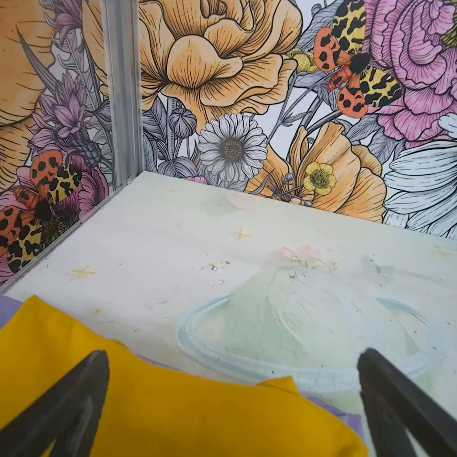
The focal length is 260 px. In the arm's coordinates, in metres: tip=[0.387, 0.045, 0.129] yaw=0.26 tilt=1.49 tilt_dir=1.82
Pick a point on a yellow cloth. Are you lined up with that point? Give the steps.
Yellow cloth: pixel (168, 413)
Where the gripper would land if lowered straight down: (216, 436)
Gap right in the picture ≈ -0.023 m
Gap up in the picture ≈ 0.009 m
Picture right, in the arm's axes = (cos(yaw), sin(yaw)) = (cos(0.26), sin(0.26)) = (0.966, 0.257)
Picture up, in the arm's axes = (-sin(yaw), cos(yaw)) = (-0.257, 0.966)
Move = gap right × picture right + gap up × picture up = -0.023 × (0.966, 0.257) + 0.009 × (-0.257, 0.966) = (-0.025, 0.003) m
Goal = tip + move = (0.387, 0.045) + (-0.025, 0.003) = (0.362, 0.048) m
Distance to move = √((-0.025)² + 0.003²) = 0.025 m
Lined up (within 0.02 m)? 0.025 ≥ 0.02, so no
